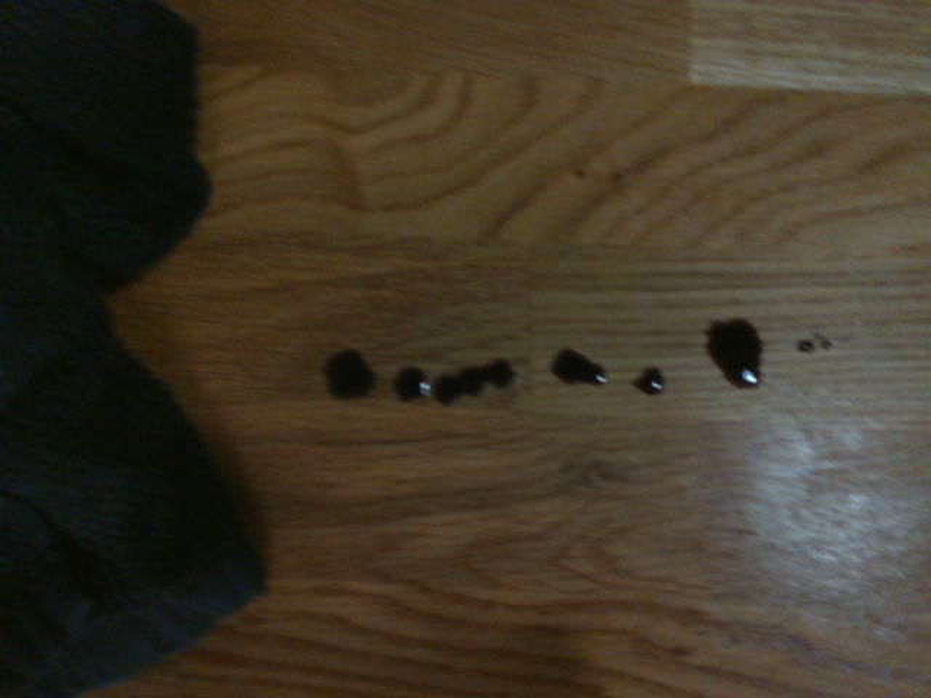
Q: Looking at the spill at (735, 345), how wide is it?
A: 1.6 cm
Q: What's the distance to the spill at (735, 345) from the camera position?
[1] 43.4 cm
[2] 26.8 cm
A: 2
